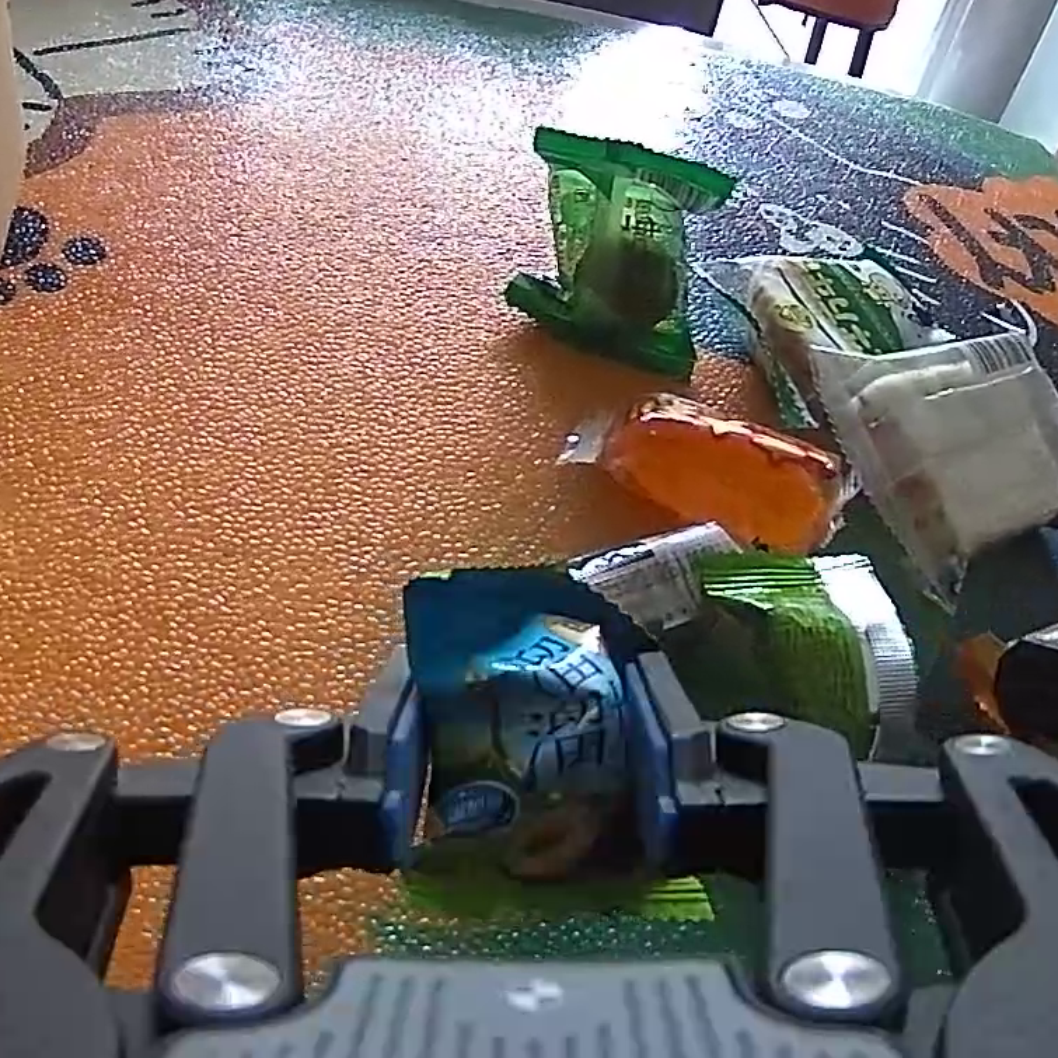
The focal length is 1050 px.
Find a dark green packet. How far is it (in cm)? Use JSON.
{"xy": [625, 248], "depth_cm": 26.5}
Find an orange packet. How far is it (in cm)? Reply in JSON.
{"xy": [720, 468], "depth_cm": 23.0}
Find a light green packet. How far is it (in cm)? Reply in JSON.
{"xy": [777, 634], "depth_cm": 18.8}
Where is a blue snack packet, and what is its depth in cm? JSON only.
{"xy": [524, 704], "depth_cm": 13.1}
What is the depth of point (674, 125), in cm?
38.8
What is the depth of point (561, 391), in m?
0.262
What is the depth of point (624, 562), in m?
0.202
